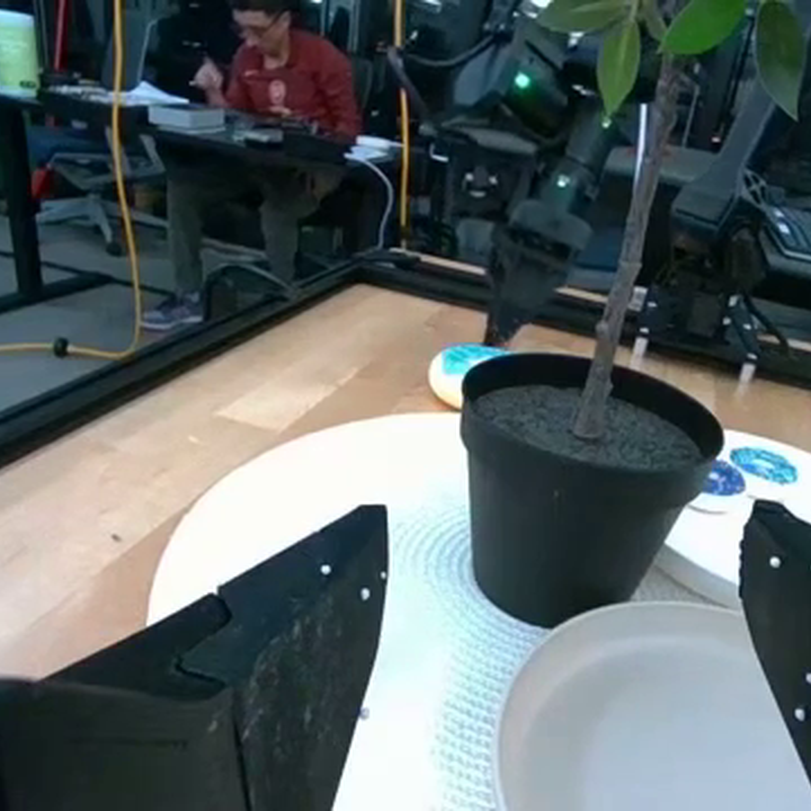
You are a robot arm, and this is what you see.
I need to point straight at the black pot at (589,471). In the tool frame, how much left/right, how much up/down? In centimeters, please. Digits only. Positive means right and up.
(+2.3, -6.4)

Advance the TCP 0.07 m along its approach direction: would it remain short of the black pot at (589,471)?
yes

